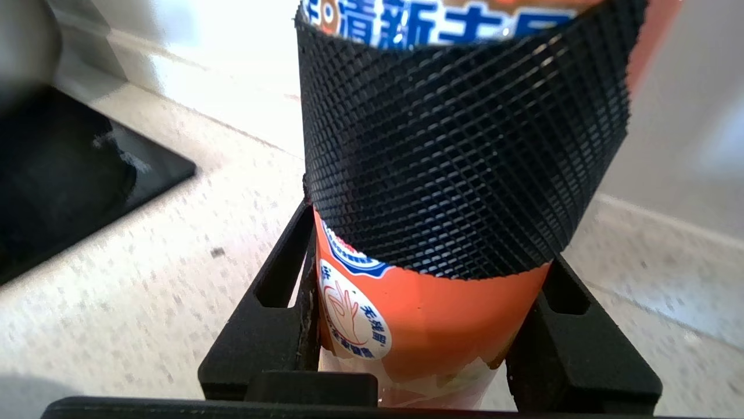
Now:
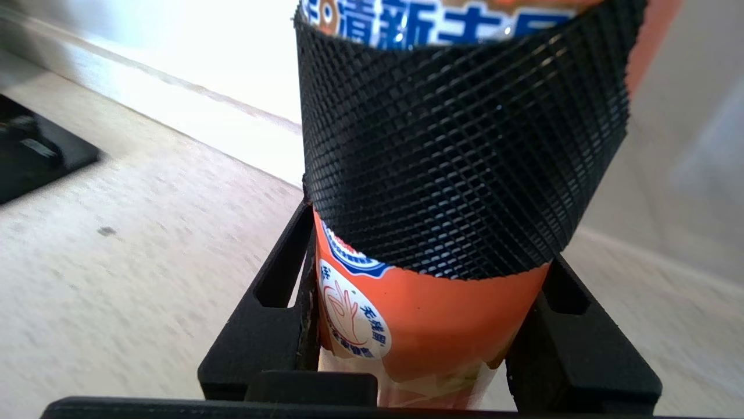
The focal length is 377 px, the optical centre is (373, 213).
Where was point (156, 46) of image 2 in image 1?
[247, 54]
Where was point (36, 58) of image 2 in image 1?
[116, 70]
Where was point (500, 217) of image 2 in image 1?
on the gripper
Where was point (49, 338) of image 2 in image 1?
[185, 374]
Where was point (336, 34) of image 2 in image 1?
on the gripper
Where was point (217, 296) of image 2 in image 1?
hidden
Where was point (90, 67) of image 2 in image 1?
[168, 77]
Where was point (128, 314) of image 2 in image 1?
hidden
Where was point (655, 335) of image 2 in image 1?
out of view
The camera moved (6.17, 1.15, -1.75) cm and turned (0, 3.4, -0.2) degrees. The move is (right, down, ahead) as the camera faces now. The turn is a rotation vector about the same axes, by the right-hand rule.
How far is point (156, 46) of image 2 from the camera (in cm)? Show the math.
Match in image 1: (247, 54)
Lens distortion: small
Corrected for the turn = (247, 54) rotated by (0, -3.4, 0.2) degrees = (222, 50)
Shift in x = 222 - 156 = 66 px
Pixels from centre = 222 - 373 = -151 px
Depth = (focal length × move right - pixels from centre × move ahead) / shift = (377 × 6.17 - (-151) × (-1.75)) / 66 = (2326.09 - 264.25) / 66 = 2061.84 / 66 = 31.2 cm
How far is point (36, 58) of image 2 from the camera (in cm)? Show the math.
Match in image 1: (116, 70)
Lens distortion: small
Corrected for the turn = (116, 70) rotated by (0, -3.4, 0.2) degrees = (82, 63)
Shift in x = 82 - 36 = 46 px
Pixels from centre = 82 - 373 = -291 px
Depth = (focal length × move right - pixels from centre × move ahead) / shift = (377 × 6.17 - (-291) × (-1.75)) / 46 = (2326.09 - 509.25) / 46 = 1816.84 / 46 = 39.5 cm
